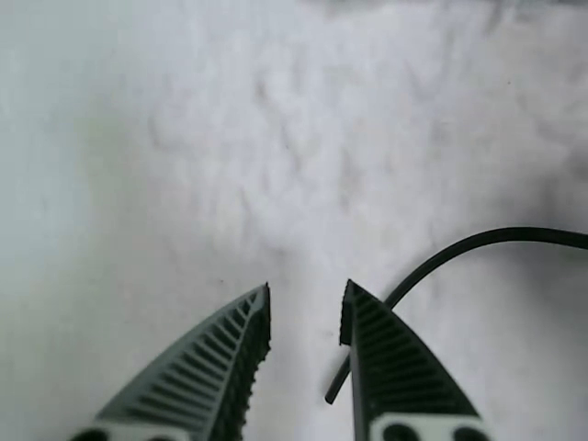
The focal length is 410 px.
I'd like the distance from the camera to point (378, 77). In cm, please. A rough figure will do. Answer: Close to 16 centimeters.
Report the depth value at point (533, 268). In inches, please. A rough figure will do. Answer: Point (533, 268) sits about 6 inches away.
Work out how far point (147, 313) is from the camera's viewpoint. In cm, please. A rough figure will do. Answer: It's 18 centimeters away.
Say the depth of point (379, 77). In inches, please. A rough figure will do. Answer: It's about 6 inches away.
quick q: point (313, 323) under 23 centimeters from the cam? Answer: Yes
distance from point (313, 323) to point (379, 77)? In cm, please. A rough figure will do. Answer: Around 10 centimeters.
